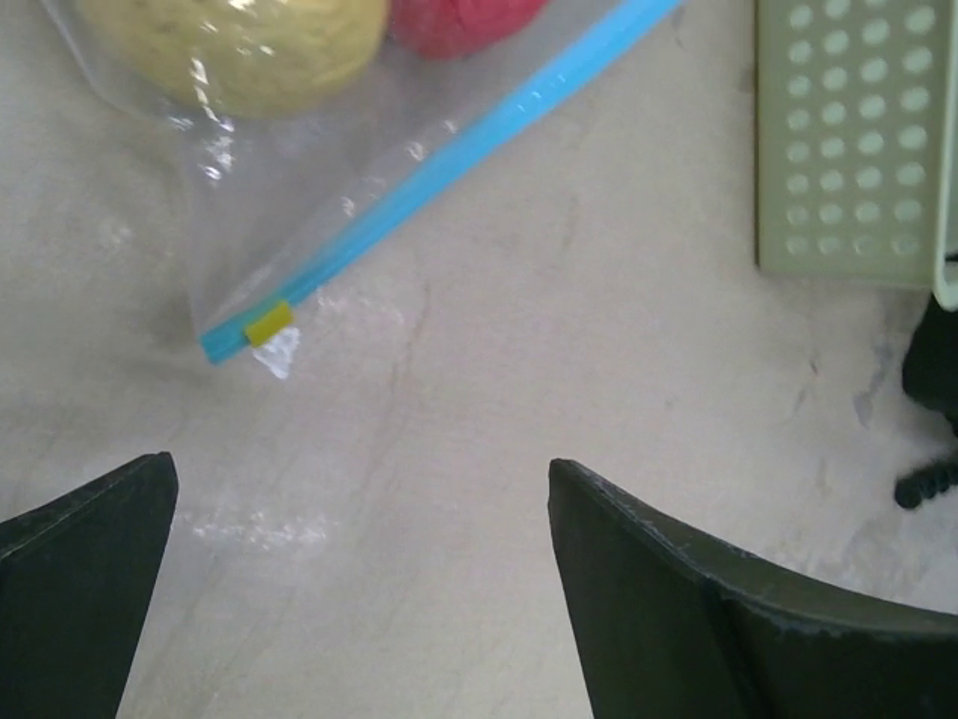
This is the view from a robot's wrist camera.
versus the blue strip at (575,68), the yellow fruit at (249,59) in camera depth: closer
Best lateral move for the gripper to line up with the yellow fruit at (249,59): left.
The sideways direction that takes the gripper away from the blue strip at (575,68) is left.
